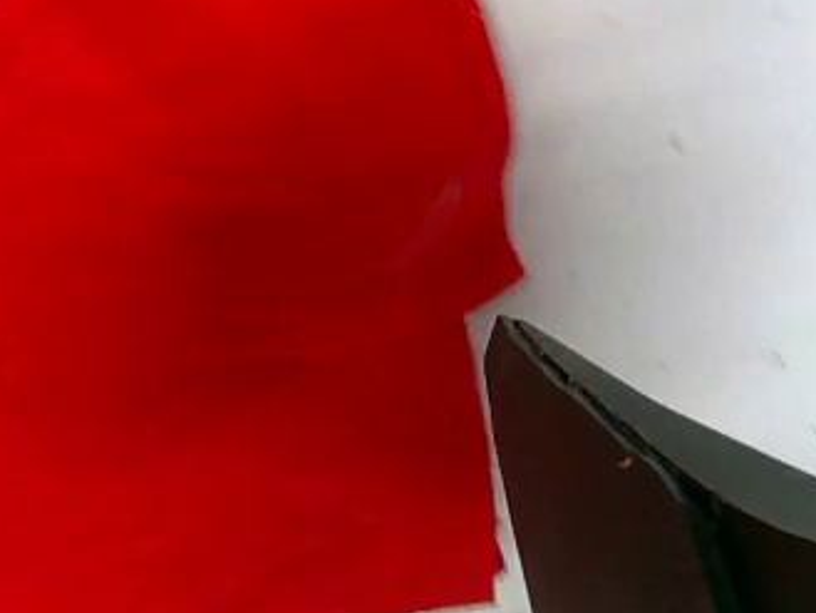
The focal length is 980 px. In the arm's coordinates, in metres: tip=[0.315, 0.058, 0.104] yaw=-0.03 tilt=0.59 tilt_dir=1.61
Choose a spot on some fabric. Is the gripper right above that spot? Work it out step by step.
Fabric: at (174, 130)
Spot straight below the gripper: (259, 189)
Gap right in the picture: about -0.020 m
Gap up in the picture: about 0.014 m
Picture right, in the arm's axes = (cos(yaw), sin(yaw)) = (cos(-0.03), sin(-0.03)) = (1.000, -0.030)
Picture up, in the arm's axes = (-sin(yaw), cos(yaw)) = (0.030, 1.000)
Move = gap right * picture right + gap up * picture up = -0.020 * (1.000, -0.030) + 0.014 * (0.030, 1.000) = (-0.020, 0.015) m
Target = tip + move = (0.315, 0.058) + (-0.020, 0.015) = (0.295, 0.073) m
Length of the move = sqrt((-0.020)^2 + 0.015^2) = 0.025 m
Lined up (within 0.02 m)? 0.025 >= 0.02, so no
